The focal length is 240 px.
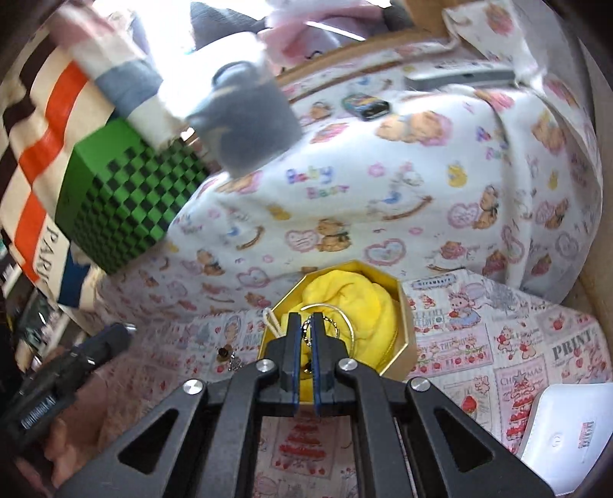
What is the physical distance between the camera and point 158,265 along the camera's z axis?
25.2cm

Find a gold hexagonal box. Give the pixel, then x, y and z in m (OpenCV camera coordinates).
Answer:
(405, 307), at (0.068, 0.033, 0.146)

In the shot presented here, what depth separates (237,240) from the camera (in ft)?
0.677

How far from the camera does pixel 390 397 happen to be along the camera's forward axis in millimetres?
66

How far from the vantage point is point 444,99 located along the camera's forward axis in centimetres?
10.2

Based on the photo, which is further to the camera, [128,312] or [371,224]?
[128,312]

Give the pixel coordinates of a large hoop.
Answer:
[337, 310]

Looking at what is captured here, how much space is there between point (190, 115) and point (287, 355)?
0.571ft

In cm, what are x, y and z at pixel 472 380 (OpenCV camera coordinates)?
(11.8, 8.6, 11.7)

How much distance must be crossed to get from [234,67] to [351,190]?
0.397 ft

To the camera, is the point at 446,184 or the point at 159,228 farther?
the point at 159,228

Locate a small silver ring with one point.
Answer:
[305,327]

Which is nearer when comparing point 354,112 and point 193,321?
point 354,112

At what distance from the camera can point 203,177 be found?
10.38 inches

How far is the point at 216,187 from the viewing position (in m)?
0.184

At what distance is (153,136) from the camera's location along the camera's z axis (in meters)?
0.174

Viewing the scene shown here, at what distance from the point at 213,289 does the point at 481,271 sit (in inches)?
11.76

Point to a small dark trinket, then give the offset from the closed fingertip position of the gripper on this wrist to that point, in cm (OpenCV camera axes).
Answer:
(226, 354), offset (-9.3, 7.6, 11.8)

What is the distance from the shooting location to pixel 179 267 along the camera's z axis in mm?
248

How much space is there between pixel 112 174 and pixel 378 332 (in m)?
0.259

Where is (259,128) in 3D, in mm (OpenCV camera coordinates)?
(-33, -95, 151)
